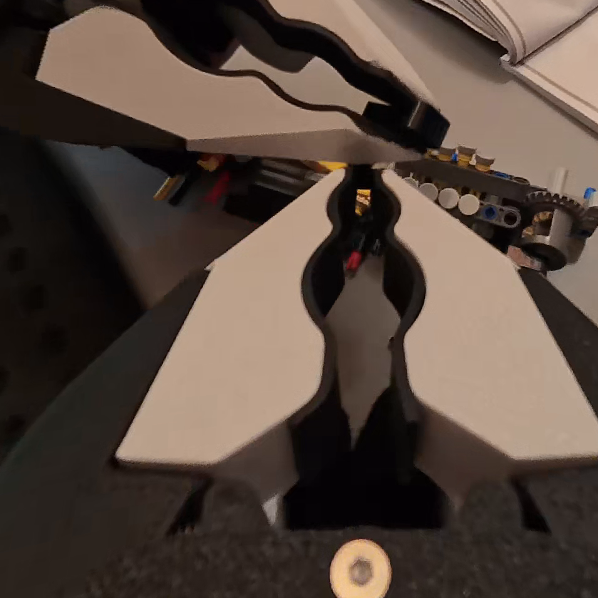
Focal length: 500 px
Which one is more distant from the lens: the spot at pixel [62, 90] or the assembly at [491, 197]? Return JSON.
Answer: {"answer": "assembly at [491, 197]"}
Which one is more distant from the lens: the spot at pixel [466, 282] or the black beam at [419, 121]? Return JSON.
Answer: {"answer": "black beam at [419, 121]"}
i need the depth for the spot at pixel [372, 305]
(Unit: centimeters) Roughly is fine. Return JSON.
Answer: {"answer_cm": 21}
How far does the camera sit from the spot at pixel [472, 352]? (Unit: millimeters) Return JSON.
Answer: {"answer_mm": 77}
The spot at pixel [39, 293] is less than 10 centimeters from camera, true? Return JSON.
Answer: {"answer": false}
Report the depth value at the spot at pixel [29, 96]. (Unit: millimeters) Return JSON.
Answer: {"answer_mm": 132}
